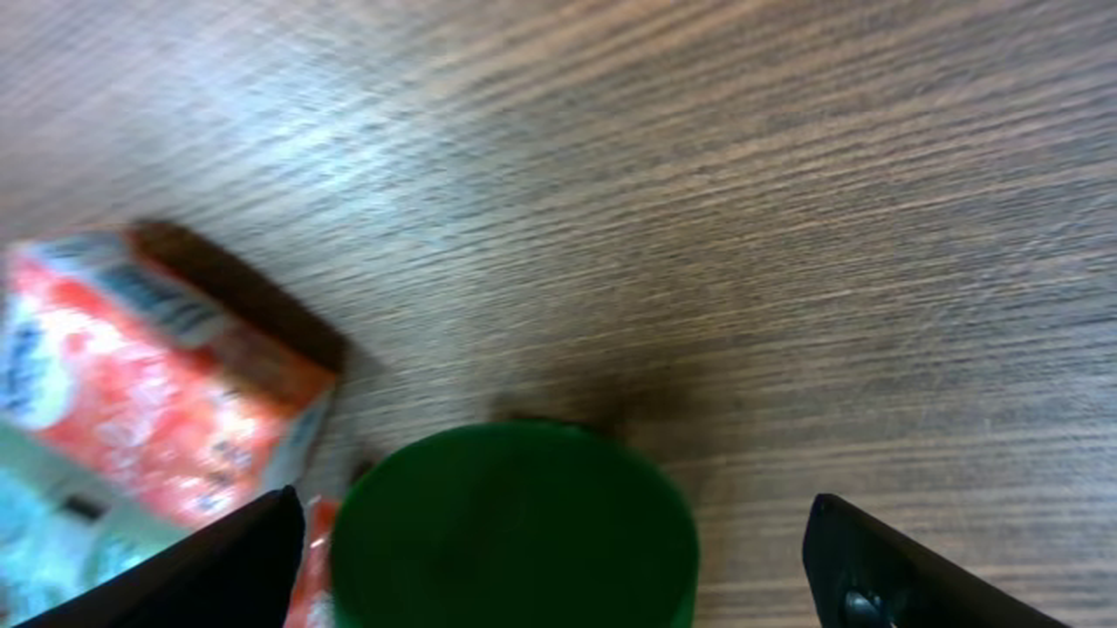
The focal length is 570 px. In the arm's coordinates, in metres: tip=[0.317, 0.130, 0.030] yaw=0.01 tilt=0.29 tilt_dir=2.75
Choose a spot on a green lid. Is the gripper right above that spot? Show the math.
Green lid: at (513, 529)
Where the gripper would land: (551, 520)
Offset right in the picture ≈ -0.007 m
Offset up in the picture ≈ -0.004 m
Picture right, in the arm's axes = (cos(yaw), sin(yaw)) = (cos(0.01), sin(0.01)) = (1.000, 0.010)
Picture up, in the arm's axes = (-sin(yaw), cos(yaw)) = (-0.010, 1.000)
Move = offset right × picture right + offset up × picture up = -0.007 × (1.000, 0.010) + (-0.004) × (-0.010, 1.000) = (-0.007, -0.004) m
New position = tip + move = (0.317, 0.130) + (-0.007, -0.004) = (0.310, 0.126) m
Distance to move = √((-0.007)² + (-0.004)²) = 0.008 m
Lined up (within 0.02 m)? 0.008 < 0.02, so yes
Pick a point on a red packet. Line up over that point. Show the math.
Red packet: at (168, 398)
Where the gripper would land: (551, 520)
Offset right in the picture ≈ -0.093 m
Offset up in the picture ≈ 0.004 m
Picture right, in the arm's axes = (cos(yaw), sin(yaw)) = (cos(0.01), sin(0.01)) = (1.000, 0.010)
Picture up, in the arm's axes = (-sin(yaw), cos(yaw)) = (-0.010, 1.000)
Move = offset right × picture right + offset up × picture up = -0.093 × (1.000, 0.010) + 0.004 × (-0.010, 1.000) = (-0.093, 0.003) m
New position = tip + move = (0.317, 0.130) + (-0.093, 0.003) = (0.224, 0.133) m
Distance to move = √((-0.093)² + 0.003²) = 0.093 m
Lined up before the move (within 0.02 m)? 0.093 ≥ 0.02, so no
